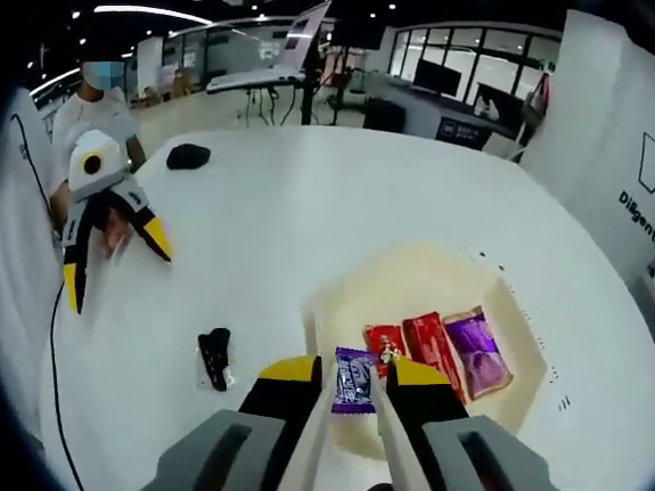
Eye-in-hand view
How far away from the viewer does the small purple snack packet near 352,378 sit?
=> It's roughly 0.120 m from the lens.
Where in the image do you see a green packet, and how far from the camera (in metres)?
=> I can't spot any green packet.
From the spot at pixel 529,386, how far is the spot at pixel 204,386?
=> I'd say 0.267 m.
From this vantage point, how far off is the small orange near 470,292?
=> The camera can't see the small orange from here.
